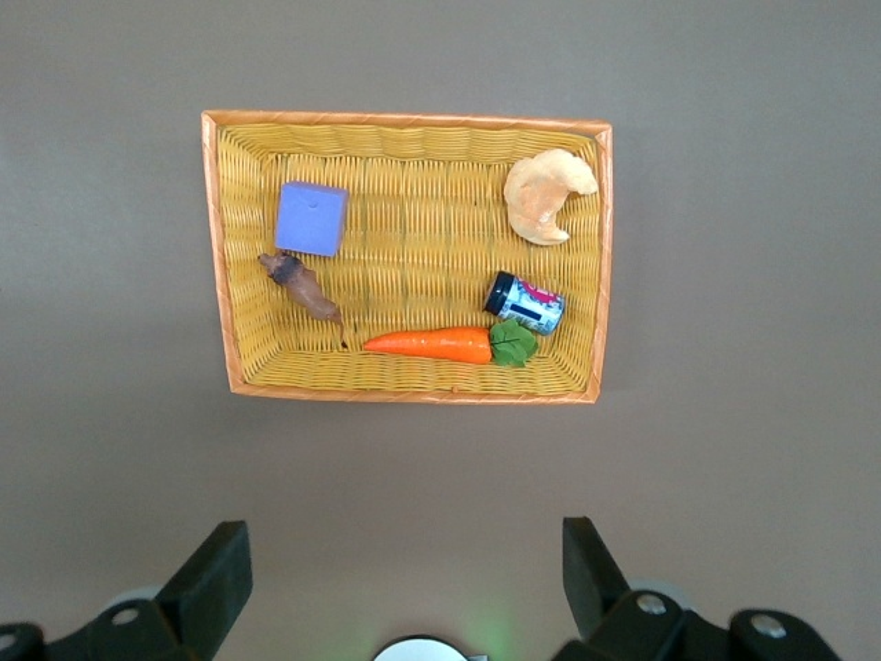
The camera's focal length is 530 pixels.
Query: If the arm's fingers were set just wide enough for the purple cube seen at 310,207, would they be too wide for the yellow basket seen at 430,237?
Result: no
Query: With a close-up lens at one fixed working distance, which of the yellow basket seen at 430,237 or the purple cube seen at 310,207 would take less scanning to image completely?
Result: the purple cube
